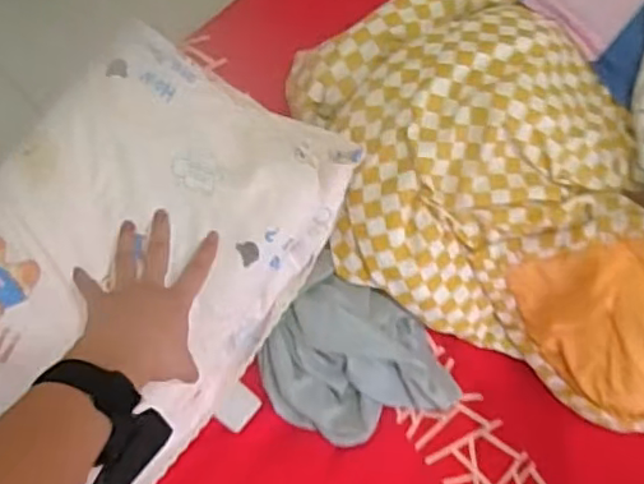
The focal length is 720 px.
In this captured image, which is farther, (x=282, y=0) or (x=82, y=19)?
(x=82, y=19)

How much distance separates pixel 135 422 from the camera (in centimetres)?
54.9

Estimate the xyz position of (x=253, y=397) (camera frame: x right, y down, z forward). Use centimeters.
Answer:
(-8.4, 19.2, 88.9)

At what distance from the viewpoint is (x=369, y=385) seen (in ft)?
2.944

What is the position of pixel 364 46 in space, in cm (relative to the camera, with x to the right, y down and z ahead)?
(5.4, -24.3, 91.3)

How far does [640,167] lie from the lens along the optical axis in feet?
2.782

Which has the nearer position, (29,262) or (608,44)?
(29,262)

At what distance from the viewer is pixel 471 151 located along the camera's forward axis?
2.772ft

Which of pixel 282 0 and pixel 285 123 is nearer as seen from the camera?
pixel 285 123

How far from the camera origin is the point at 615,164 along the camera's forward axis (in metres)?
0.883

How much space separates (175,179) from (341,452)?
0.398 metres

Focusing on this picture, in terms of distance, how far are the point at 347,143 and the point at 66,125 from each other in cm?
31.9

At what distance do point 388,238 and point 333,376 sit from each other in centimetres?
18.5

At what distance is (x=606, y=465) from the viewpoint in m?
1.023

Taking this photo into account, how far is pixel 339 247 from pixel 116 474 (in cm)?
43.2

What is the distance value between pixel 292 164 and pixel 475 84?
237 mm

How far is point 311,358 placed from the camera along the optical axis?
873 millimetres

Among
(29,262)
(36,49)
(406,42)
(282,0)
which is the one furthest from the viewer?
(36,49)

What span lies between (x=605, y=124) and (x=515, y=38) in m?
0.156

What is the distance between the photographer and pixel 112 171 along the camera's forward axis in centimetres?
82.9

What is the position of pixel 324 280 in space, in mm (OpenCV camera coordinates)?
(4, 48, 892)

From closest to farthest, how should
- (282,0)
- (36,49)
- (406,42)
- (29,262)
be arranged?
(29,262), (406,42), (282,0), (36,49)

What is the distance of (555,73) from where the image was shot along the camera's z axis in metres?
0.875
